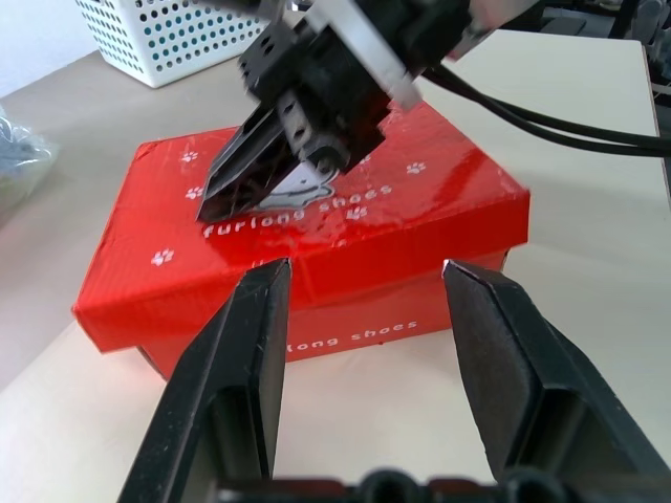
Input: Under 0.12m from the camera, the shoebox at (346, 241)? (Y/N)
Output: N
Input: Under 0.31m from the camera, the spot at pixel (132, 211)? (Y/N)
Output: Y
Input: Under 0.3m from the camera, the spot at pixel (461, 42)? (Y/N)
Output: Y
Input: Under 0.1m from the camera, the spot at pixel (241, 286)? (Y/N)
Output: Y
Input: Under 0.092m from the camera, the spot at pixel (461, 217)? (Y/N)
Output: N
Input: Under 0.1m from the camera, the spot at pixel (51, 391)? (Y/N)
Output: N
